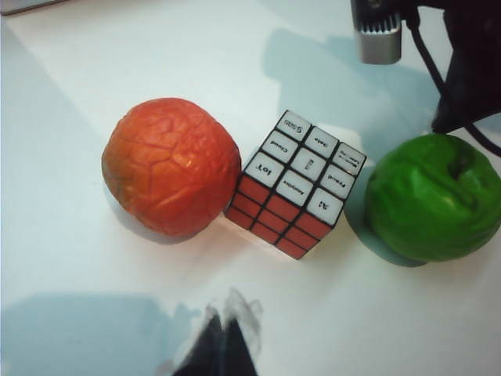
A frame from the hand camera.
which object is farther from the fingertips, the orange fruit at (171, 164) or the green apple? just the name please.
green apple
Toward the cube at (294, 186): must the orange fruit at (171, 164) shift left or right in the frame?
right
